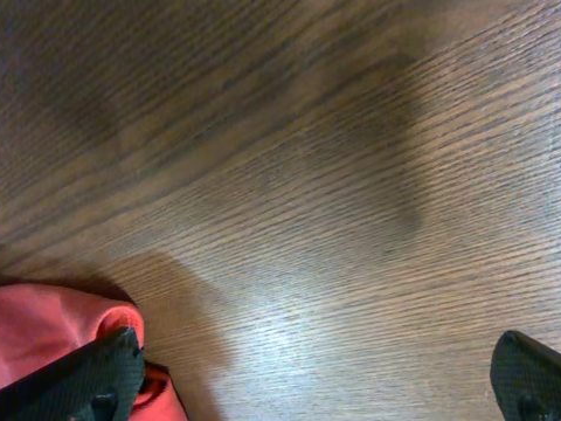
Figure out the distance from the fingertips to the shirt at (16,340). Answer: 19.9 cm
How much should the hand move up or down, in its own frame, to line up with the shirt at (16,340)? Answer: down 7.8 cm
